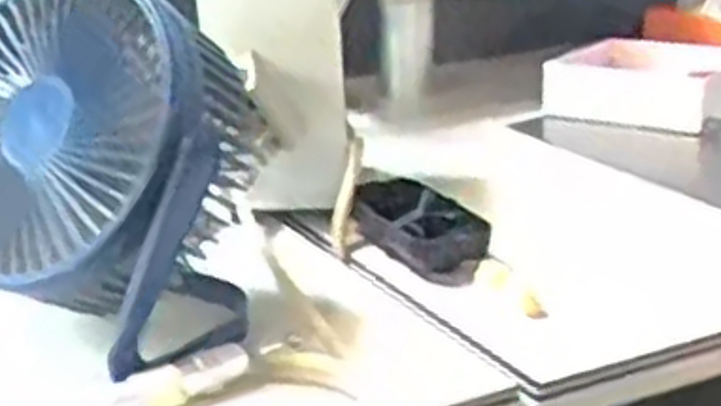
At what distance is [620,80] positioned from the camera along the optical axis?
0.93 meters

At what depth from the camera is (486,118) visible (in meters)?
0.99

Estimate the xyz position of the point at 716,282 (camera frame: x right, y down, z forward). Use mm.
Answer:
(224, 50, 746)

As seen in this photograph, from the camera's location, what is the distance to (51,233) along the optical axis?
53.7 cm

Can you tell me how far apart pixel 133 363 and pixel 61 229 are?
7.3cm

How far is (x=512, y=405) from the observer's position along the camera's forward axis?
21.34 inches

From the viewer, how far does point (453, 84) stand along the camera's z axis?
1031mm

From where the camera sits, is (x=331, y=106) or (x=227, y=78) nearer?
(x=227, y=78)

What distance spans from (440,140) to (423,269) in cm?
28.1

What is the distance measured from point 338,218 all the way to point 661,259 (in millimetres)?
217

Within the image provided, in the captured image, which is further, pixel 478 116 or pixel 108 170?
pixel 478 116

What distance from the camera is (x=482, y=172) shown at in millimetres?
853

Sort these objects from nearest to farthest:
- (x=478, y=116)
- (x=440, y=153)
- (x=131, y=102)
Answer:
(x=131, y=102) < (x=440, y=153) < (x=478, y=116)

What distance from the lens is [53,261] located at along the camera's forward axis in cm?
53.2

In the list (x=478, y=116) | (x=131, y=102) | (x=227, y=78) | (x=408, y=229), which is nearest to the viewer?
(x=131, y=102)

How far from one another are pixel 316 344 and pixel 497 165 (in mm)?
321

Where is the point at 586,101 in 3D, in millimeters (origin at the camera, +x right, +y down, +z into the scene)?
(180, -81, 945)

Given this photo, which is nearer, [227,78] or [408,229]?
[227,78]

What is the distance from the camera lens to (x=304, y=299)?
24.44 inches

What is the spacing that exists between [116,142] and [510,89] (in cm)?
56.2

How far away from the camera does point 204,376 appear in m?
0.52

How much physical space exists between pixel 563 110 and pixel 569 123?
0.038ft

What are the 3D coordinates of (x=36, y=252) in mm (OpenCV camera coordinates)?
(-153, 23, 540)
